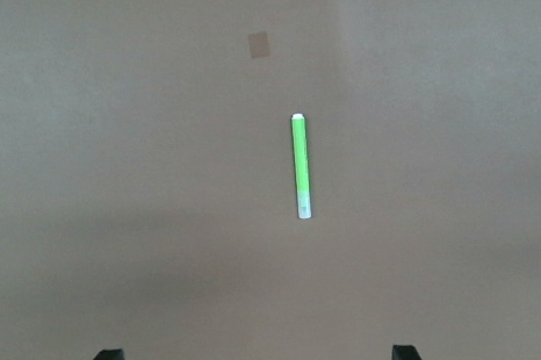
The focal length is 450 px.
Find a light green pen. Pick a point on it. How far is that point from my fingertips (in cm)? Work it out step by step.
Where the fingertips would meet: pixel (260, 355), depth ≈ 16.4 cm
Light green pen: pixel (297, 121), depth ≈ 56.1 cm
Forward = object depth − fingertip depth = 56.1 − 16.4 = 39.7 cm
Right of the fingertips ≈ 2.1 cm
Down from the fingertips ≈ -14.2 cm
Distance = √(forward² + right² + down²) = √(39.7² + 2.1² + (-14.2)²) = 42.2 cm
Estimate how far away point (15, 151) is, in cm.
58.0
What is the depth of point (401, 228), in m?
0.58
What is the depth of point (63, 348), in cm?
61.3
